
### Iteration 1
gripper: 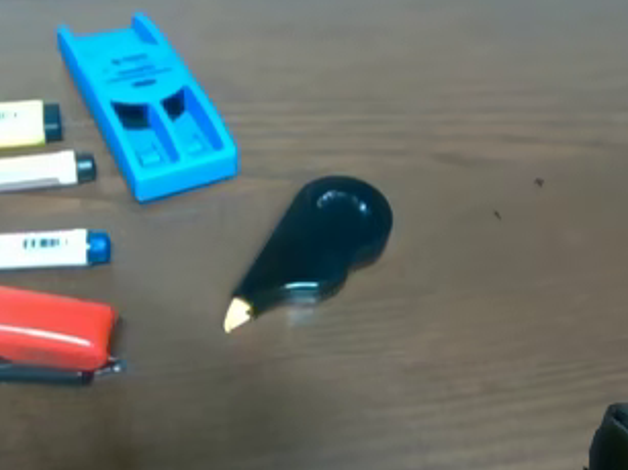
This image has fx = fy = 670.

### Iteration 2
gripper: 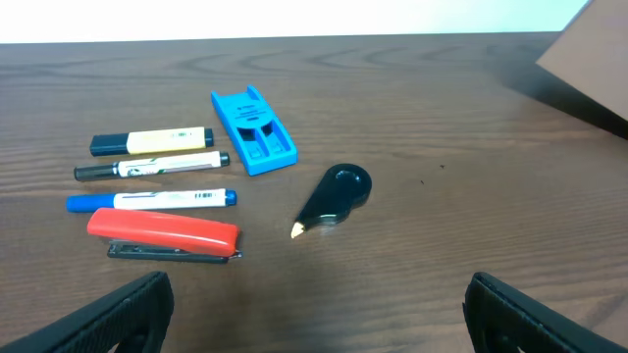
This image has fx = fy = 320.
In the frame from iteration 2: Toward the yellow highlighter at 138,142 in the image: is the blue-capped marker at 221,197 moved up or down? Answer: Up.
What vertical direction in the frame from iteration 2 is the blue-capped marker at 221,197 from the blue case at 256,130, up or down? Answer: Down.
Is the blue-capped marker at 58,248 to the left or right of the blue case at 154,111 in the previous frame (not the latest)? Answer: Left.
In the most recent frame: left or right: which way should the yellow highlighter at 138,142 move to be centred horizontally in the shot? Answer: Right.
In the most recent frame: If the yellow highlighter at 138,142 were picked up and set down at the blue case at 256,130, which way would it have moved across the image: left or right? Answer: Right.
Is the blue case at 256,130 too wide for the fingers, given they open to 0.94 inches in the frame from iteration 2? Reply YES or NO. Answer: YES.
